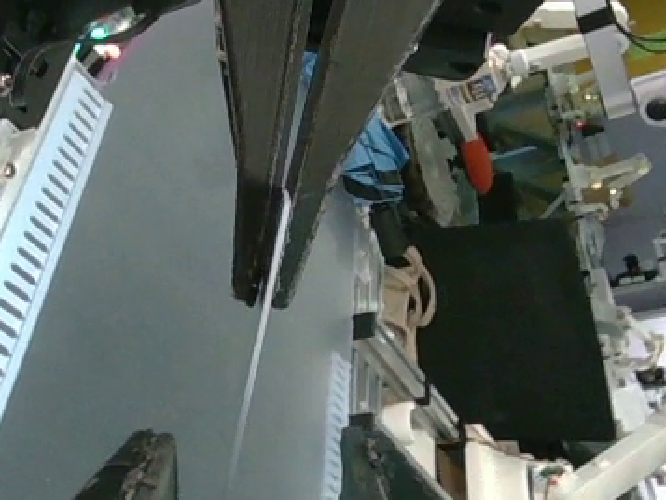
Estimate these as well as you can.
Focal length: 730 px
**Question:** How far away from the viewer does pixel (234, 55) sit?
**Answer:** 14.4 cm

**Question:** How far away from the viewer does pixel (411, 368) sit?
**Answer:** 83.4 cm

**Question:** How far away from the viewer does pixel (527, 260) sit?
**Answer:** 151.3 cm

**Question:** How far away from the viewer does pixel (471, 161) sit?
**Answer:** 329.3 cm

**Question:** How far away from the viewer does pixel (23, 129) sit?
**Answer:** 39.7 cm

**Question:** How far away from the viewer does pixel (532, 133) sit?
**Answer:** 365.1 cm

